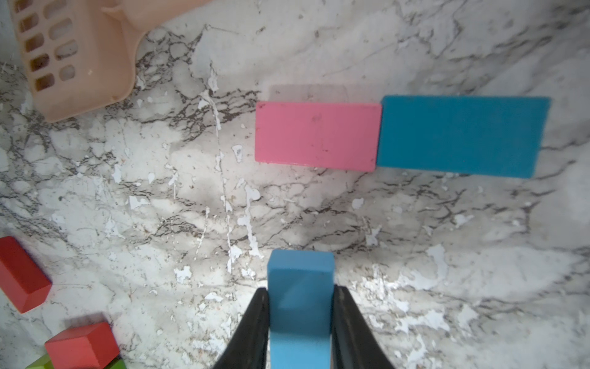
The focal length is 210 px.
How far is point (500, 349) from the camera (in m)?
0.107
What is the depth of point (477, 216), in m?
0.101
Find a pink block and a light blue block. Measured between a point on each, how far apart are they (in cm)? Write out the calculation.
Pink block: pixel (316, 135), depth ≈ 9.9 cm
Light blue block: pixel (300, 271), depth ≈ 8.8 cm
Difference across the image ≈ 5.7 cm
Depth difference = 9.9 − 8.8 = 1.1 cm
Total distance = √(difference across the image² + depth difference²) = √(5.7² + 1.1²) = 5.8 cm
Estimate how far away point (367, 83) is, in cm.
10.4
